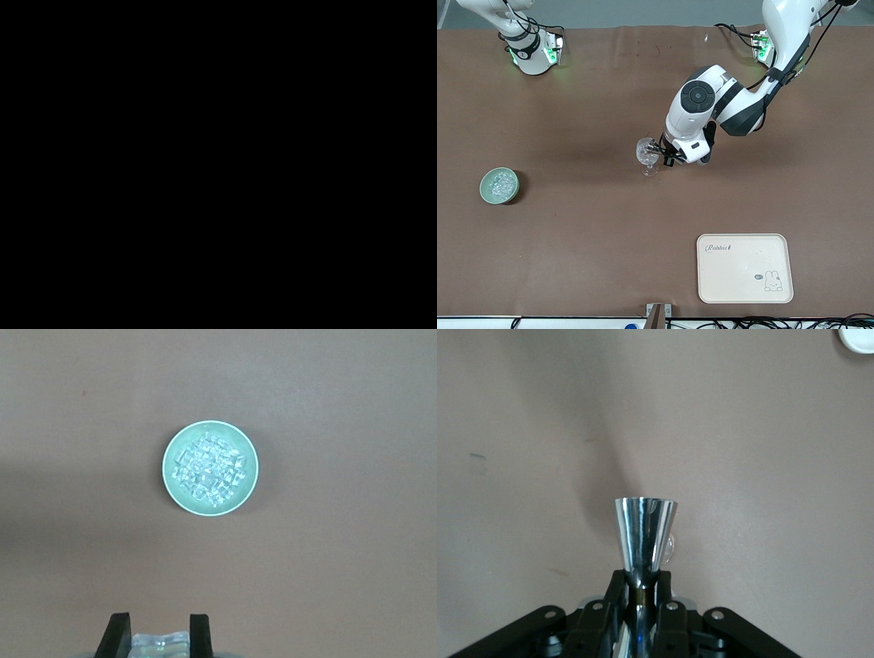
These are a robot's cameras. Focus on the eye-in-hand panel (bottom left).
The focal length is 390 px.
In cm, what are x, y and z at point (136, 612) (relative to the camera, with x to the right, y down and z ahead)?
(-13.8, 19.8, 63.9)

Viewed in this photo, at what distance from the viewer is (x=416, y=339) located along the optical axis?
59.7cm

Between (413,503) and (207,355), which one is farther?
(413,503)

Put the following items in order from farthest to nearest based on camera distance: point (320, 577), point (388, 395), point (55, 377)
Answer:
point (320, 577) > point (388, 395) > point (55, 377)

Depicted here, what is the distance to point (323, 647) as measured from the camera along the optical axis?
673 mm

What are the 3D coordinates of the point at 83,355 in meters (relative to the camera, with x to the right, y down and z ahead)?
(-0.200, -0.206, 0.564)

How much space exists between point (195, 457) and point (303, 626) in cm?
33.6

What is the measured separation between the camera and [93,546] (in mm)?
615

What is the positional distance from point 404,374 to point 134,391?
1.326ft

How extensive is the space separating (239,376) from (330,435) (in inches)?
6.50

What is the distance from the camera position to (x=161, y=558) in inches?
24.64

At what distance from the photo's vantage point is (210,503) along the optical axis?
23.15 inches

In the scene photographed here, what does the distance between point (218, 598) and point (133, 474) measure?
246 millimetres

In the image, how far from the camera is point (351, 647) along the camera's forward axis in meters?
0.677

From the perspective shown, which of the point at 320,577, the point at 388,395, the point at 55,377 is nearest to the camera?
the point at 55,377

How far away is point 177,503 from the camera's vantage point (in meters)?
0.612

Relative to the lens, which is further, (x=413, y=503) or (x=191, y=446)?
(x=413, y=503)

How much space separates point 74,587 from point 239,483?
1.048 feet

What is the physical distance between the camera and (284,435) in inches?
23.91

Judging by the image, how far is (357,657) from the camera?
68.1 centimetres

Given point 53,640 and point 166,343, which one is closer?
point 166,343

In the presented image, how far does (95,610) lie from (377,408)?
1.801 ft

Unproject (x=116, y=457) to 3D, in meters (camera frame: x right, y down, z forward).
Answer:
(-0.158, -0.055, 0.594)
